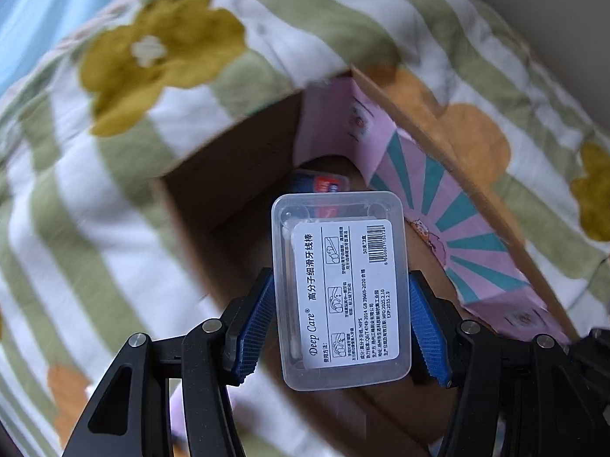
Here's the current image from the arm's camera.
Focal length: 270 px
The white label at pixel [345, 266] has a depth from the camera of 10.5 cm.
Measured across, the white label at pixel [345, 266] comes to 4.0 cm.
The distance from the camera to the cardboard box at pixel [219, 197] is 20.2 cm.
